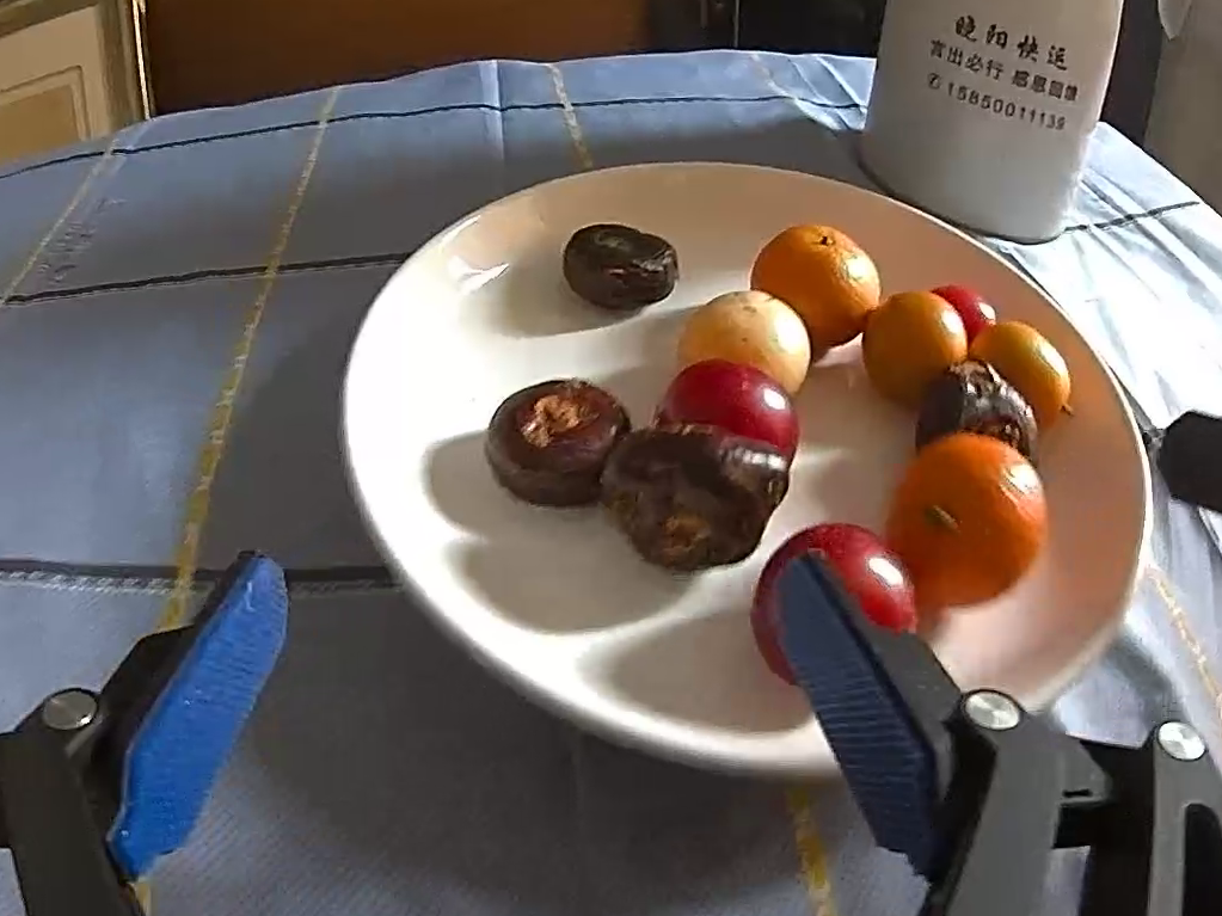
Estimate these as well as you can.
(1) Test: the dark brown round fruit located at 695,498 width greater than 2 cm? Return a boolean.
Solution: true
